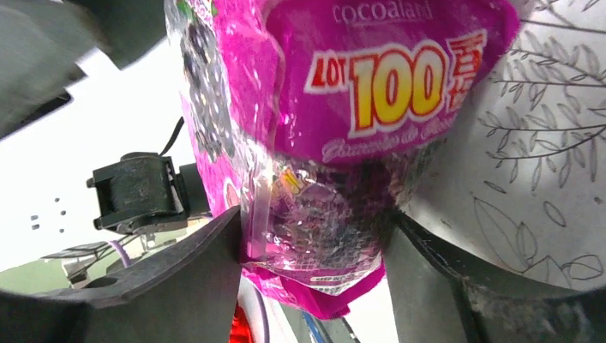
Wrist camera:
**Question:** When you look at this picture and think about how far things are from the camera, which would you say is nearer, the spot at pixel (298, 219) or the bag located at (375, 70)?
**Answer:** bag located at (375, 70)

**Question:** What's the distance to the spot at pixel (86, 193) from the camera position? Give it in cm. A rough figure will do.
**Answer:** 40

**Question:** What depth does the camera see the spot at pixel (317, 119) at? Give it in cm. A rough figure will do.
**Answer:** 9

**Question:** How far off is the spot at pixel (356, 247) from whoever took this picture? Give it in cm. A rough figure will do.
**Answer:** 12

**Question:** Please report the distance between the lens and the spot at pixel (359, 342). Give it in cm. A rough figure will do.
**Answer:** 23

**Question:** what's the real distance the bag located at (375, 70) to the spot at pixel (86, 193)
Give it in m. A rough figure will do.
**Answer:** 0.40

